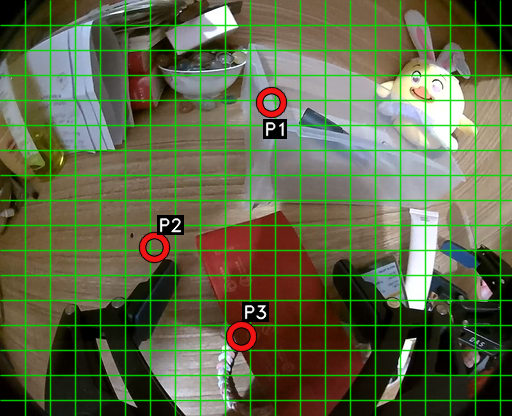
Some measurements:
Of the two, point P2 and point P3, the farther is point P2.
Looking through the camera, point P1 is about 4in away.
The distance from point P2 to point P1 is 5in.
